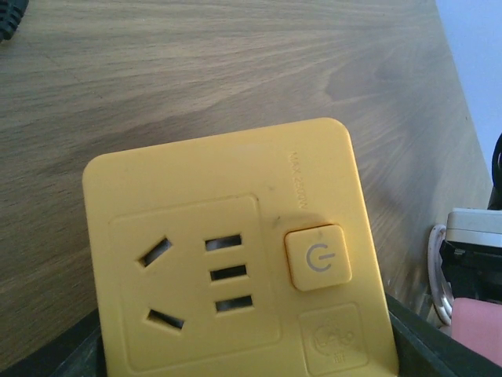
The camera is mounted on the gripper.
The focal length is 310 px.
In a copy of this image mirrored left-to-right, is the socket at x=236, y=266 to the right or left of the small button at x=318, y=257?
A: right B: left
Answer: A
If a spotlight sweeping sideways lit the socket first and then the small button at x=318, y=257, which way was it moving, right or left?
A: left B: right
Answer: B
